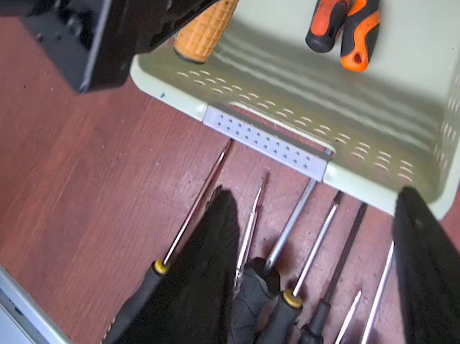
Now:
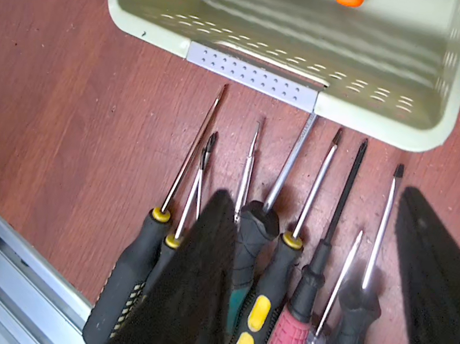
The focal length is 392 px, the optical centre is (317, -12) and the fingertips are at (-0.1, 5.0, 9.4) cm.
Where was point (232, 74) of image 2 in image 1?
[245, 139]
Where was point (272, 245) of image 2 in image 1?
[272, 303]
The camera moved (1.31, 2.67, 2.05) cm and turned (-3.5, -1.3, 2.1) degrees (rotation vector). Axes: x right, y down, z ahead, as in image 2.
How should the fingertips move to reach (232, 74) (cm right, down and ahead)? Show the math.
In image 1: (245, 139)
Lens distortion: small, but non-square pixels can throw off triangulation
Depth: about 21.5 cm
Right of the camera: about -4.7 cm
Down from the camera: about 4.4 cm
Offset = (right, down, depth) - fingertips = (-4.7, 4.4, 21.5) - (-0.1, 5.0, 9.4) = (-4.6, -0.6, 12.1) cm
Would the fingertips close on that exact spot? no
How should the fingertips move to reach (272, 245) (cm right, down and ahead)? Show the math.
In image 1: (272, 303)
Lens distortion: small
Corrected for the turn = (272, 303) rotated by (3.5, 1.3, -2.1) degrees = (293, 266)
Shift in x = 293 - 272 = 21 px
Pixels from centre = 293 - 317 = -24 px
Depth = (focal length * move right - pixels from centre * move ahead) / shift = (392 * 1.31 - (-24) * 2.05) / 21 = (513.52 - (-49.2)) / 21 = 562.72 / 21 = 26.8 cm
Right of the camera: about -3.1 cm
Down from the camera: about 16.6 cm
Offset = (right, down, depth) - fingertips = (-3.1, 16.6, 26.8) - (-0.1, 5.0, 9.4) = (-3.0, 11.6, 17.4) cm
Would the fingertips close on that exact spot? no
